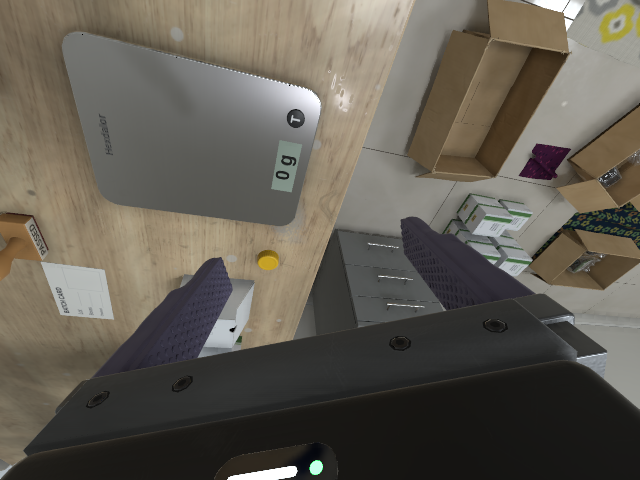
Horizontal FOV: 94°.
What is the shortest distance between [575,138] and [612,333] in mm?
1971

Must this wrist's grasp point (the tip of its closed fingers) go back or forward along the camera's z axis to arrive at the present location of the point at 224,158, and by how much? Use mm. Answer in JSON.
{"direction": "forward", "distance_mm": 130}

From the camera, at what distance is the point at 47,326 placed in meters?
0.501

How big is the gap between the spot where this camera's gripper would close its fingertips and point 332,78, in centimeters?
19.9

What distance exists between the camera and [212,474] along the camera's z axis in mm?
47

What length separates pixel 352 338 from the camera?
7.1cm

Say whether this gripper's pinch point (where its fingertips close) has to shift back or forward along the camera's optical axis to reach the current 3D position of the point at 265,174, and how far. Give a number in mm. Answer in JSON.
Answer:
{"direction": "forward", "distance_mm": 148}

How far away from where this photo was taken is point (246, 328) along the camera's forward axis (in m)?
0.563

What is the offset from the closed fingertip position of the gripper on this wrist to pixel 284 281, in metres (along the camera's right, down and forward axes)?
(-0.054, 0.058, 0.299)

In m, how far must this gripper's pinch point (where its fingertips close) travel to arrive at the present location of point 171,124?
0.211

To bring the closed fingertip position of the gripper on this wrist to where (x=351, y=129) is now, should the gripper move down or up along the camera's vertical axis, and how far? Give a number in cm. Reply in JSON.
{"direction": "up", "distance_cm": 13.1}

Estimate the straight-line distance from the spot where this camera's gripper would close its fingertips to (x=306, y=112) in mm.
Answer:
173

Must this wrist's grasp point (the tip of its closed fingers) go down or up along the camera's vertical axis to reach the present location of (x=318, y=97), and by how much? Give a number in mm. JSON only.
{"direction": "up", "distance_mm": 146}

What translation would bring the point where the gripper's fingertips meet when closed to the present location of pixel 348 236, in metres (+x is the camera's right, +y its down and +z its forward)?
(0.149, -0.028, 1.334)

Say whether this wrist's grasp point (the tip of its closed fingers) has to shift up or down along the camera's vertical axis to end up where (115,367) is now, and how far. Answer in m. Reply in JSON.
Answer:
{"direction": "down", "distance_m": 0.032}

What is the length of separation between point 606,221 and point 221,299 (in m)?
2.344

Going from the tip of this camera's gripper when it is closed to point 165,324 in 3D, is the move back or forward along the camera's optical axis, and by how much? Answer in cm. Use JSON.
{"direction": "back", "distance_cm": 6.6}

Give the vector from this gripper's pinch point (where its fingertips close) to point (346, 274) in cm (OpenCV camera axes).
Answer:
(12.1, 14.3, 113.4)

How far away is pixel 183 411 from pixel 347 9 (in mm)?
309

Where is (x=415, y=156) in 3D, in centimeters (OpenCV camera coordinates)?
(39.7, -34.7, 123.9)
